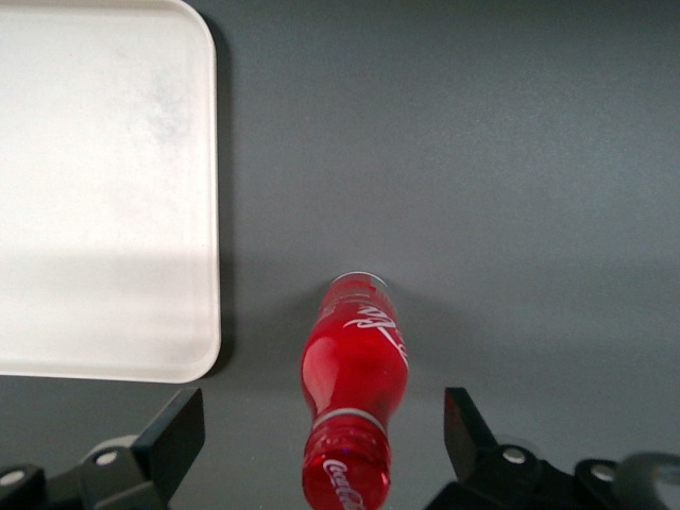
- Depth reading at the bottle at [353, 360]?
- The bottle at [353, 360] sits about 6.6 inches away.
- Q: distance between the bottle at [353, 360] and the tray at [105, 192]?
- 9.2 inches
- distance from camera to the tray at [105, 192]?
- Close to 11.5 inches.
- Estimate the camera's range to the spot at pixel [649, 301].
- 11.6 inches, roughly.
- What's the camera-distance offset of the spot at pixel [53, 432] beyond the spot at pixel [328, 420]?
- The spot at pixel [53, 432] sits 7.6 inches further back.
